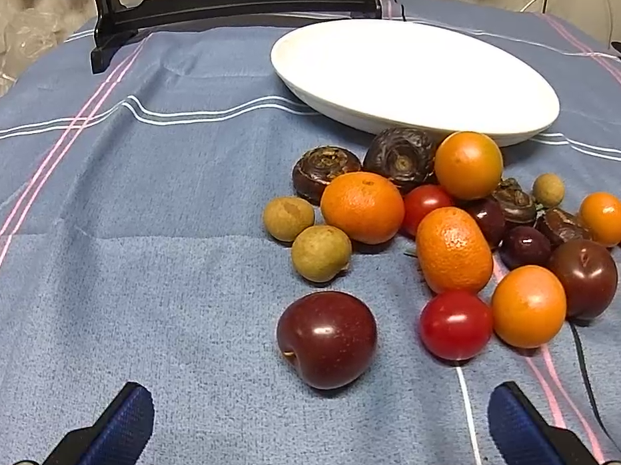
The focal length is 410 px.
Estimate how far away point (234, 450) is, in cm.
14.7
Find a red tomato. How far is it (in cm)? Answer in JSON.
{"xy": [456, 325], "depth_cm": 16.2}
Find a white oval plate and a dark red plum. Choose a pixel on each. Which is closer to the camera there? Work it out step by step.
White oval plate: pixel (412, 76), depth ≈ 35.1 cm
Dark red plum: pixel (327, 340), depth ≈ 14.6 cm
Depths: 14.6 < 35.1
Closer to the camera: dark red plum
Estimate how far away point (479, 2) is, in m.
0.969
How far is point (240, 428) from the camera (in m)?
0.153
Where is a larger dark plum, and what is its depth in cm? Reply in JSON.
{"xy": [584, 277], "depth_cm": 16.8}
